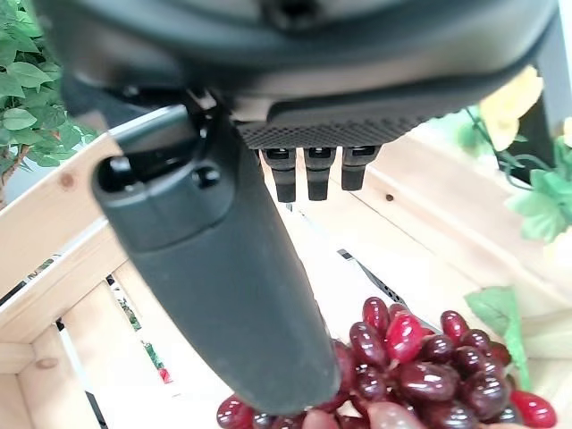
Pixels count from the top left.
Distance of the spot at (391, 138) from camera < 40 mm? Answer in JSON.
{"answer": false}

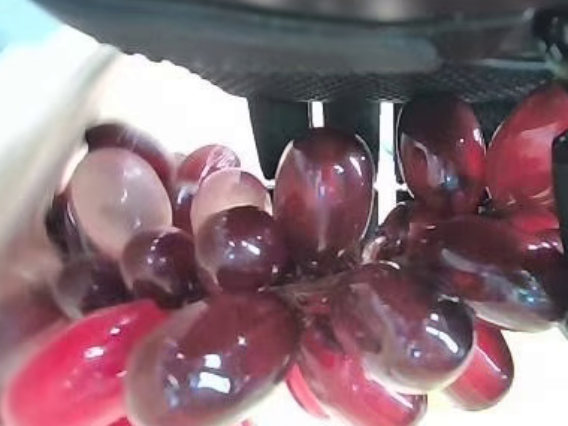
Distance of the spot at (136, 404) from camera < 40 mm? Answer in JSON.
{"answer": false}

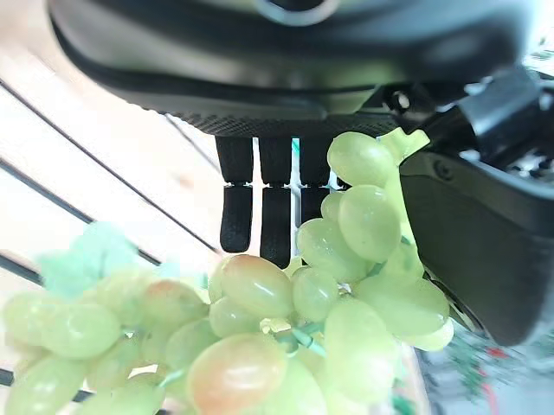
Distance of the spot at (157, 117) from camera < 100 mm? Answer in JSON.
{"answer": false}

